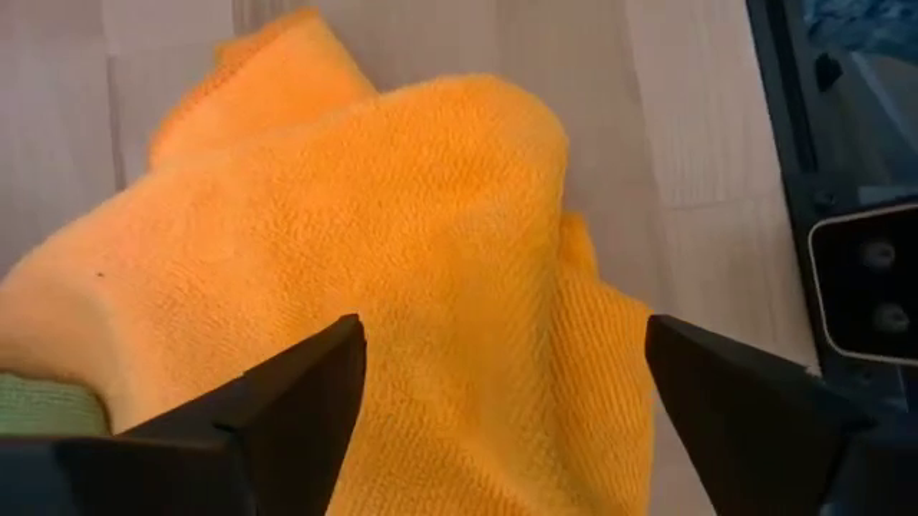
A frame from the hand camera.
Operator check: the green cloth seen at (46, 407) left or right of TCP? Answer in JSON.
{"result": "left"}
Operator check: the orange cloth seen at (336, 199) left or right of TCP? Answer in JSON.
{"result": "left"}
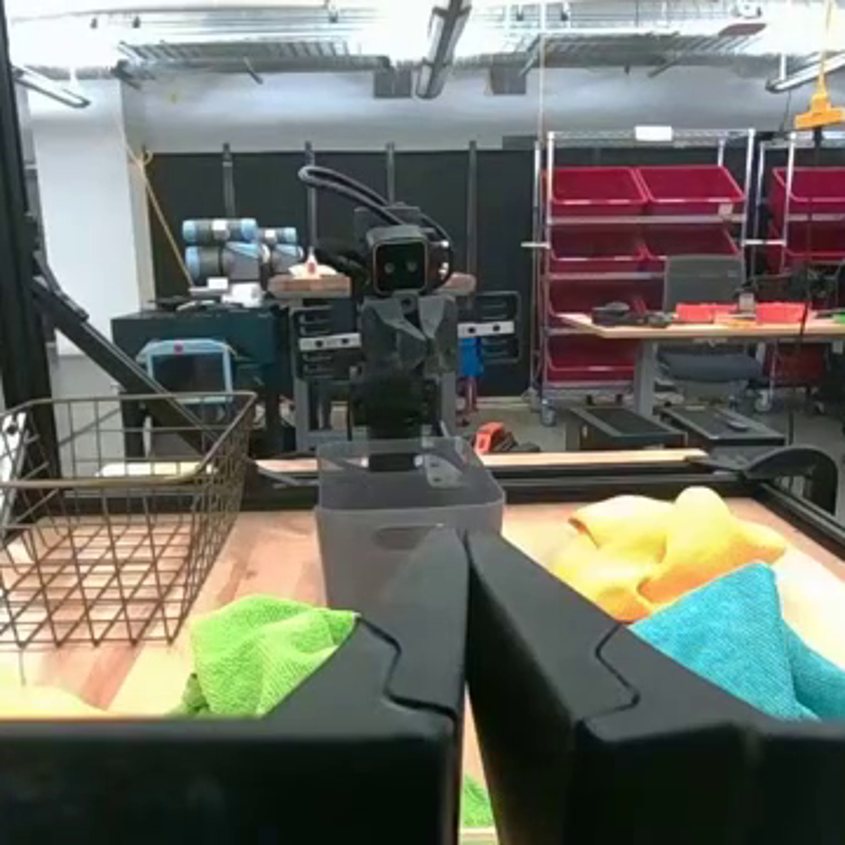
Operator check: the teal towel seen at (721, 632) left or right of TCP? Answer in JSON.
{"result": "right"}
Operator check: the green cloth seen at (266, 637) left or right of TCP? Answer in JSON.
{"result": "left"}
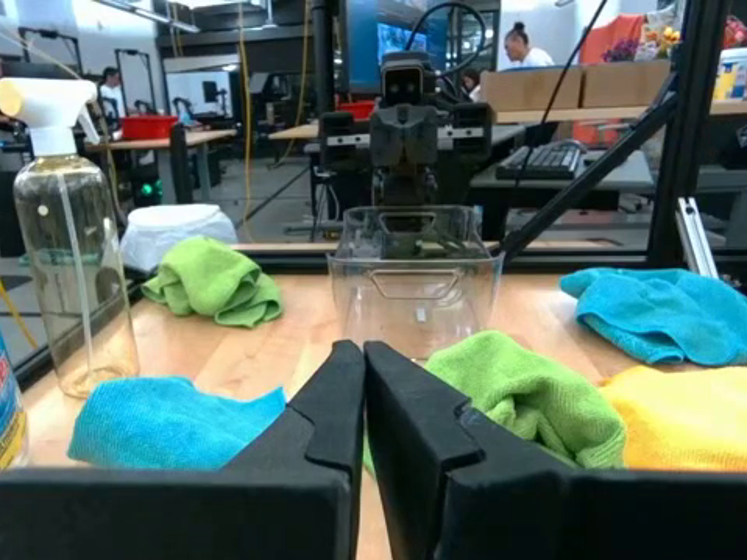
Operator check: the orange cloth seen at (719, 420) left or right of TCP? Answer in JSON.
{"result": "right"}
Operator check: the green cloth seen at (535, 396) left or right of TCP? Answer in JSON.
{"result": "right"}
